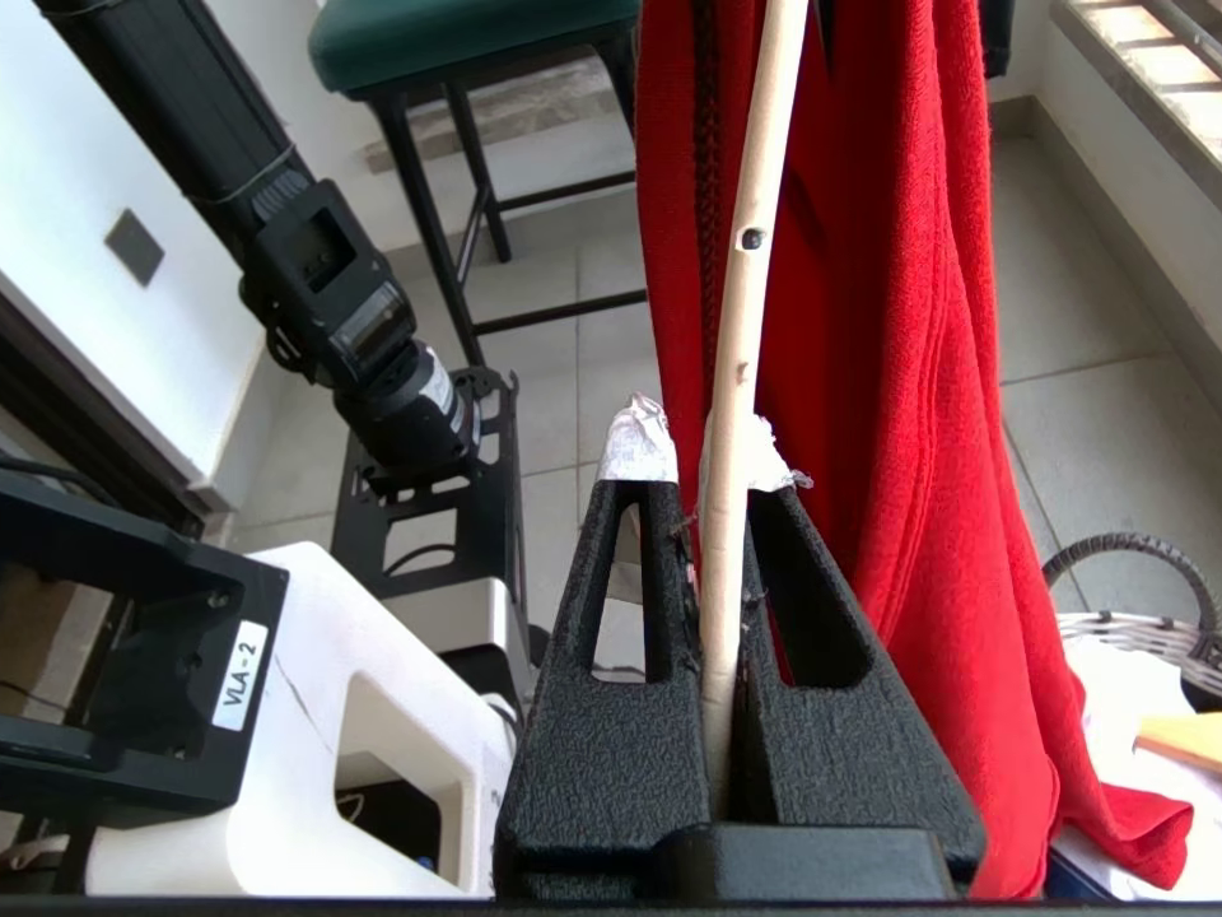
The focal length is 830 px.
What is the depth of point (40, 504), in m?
0.27
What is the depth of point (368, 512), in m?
0.66
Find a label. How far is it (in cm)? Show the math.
Position in the image: (236, 696)
Edge pixels: (226, 729), (256, 623)
Span in pixels = sqrt((256 - 226)^2 + (729 - 623)^2) = 110 px
Physical span: about 3.8 cm
Depth = focal length * physical span / span in pixels = 830 * 3.8 / 110 = 28.7 cm
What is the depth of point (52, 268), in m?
1.10
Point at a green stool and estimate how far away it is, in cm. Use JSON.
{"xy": [388, 46], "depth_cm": 97.5}
